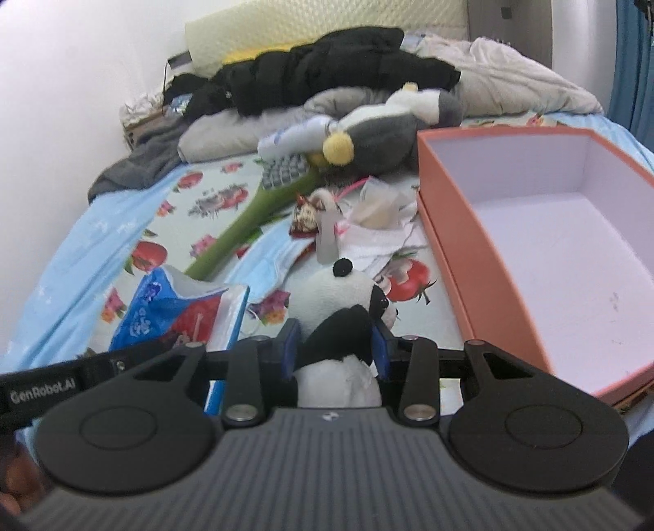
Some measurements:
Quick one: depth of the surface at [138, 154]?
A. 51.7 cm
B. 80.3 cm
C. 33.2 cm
B.
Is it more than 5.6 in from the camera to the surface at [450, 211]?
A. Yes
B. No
A.
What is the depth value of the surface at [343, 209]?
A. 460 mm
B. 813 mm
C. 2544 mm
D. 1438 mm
A.
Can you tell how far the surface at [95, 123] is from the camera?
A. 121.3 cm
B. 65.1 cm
A.
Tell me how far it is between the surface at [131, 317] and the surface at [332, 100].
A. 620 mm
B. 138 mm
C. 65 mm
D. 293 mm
A.
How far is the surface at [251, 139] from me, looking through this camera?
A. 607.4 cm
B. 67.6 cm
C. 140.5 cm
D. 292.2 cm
B.
